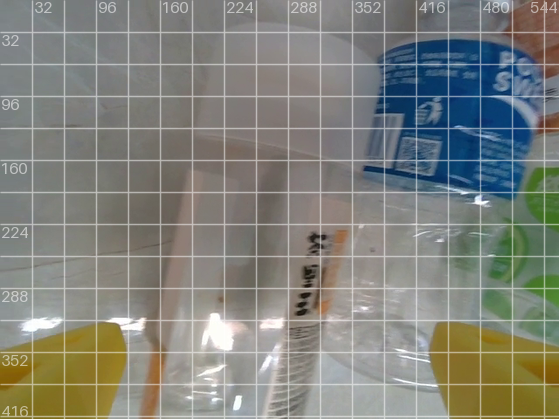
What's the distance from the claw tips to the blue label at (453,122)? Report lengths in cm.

8.7 centimeters

